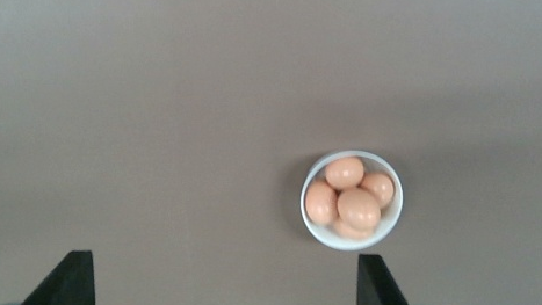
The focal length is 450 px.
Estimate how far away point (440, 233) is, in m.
0.575
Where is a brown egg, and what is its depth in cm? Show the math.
Pixel: (322, 211)
Edge pixels: (321, 181), (321, 224)
Size in the image = 224 - 181 = 43 px
Real size ≈ 4.8 cm
Depth = focal length · real size / size in the image = 450 · 4.8 / 43 = 50.2 cm
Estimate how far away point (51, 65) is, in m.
0.519
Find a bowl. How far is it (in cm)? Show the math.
Pixel: (374, 162)
Edge pixels: (351, 151), (351, 249)
Size in the image = 249 - 151 = 98 px
Real size ≈ 11.7 cm
Depth = focal length · real size / size in the image = 450 · 11.7 / 98 = 53.7 cm
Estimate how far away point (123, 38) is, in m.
0.517
